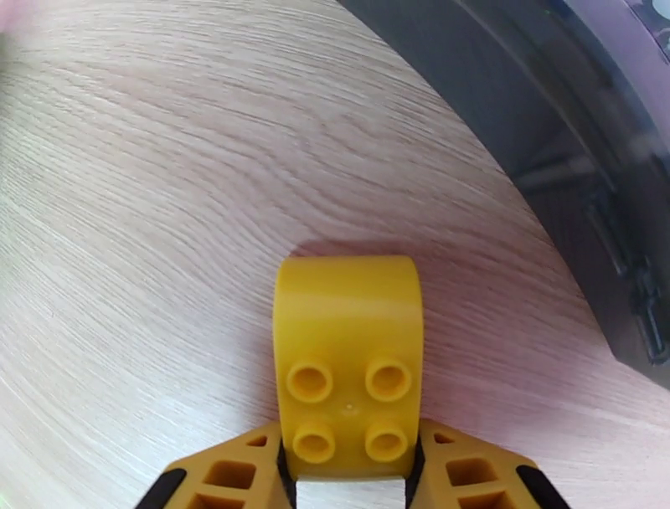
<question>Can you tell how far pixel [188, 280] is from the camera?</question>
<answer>3.5 inches</answer>
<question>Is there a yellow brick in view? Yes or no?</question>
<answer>yes</answer>
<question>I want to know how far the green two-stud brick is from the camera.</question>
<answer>green two-stud brick not found</answer>
